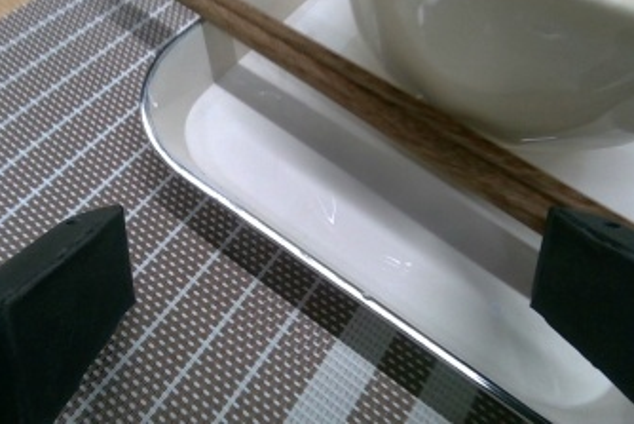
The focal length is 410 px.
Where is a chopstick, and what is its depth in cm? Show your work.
Position in the image: (466, 158)
Opposite edges: (368, 123), (390, 85)
Apparent size = √((390 − 368)² + (123 − 85)²) = 44 px
Physical size ≈ 1.1 cm
Distance = focal length × physical size ÷ apparent size = 410 × 1.1 ÷ 44 = 10.3 cm
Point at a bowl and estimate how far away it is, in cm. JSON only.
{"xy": [547, 50], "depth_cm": 7.2}
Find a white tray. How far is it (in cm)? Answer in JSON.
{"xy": [426, 253], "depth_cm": 11.1}
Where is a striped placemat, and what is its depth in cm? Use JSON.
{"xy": [245, 345], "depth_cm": 9.9}
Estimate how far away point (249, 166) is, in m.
0.12
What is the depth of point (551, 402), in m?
0.10
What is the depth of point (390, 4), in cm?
9.1
